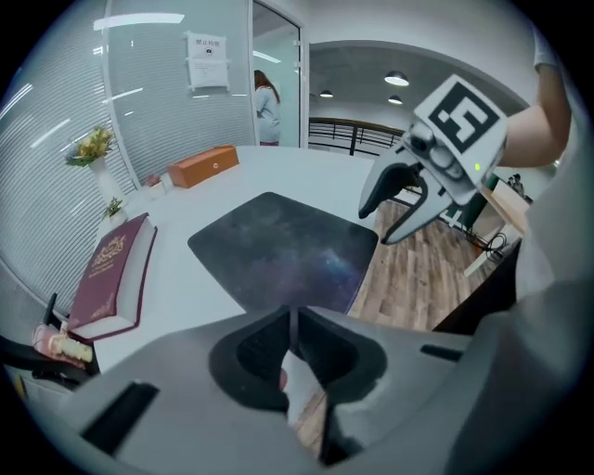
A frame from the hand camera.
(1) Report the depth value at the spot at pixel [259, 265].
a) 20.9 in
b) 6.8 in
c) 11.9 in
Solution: b) 6.8 in
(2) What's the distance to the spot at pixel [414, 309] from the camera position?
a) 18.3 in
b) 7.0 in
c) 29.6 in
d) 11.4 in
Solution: c) 29.6 in
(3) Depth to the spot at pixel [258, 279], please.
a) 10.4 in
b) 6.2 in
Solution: b) 6.2 in
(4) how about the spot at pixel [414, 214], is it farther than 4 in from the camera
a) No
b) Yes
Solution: b) Yes
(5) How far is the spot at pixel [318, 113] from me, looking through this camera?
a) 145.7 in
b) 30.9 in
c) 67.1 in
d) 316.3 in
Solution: a) 145.7 in
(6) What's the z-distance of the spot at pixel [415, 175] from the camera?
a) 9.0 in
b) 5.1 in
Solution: b) 5.1 in
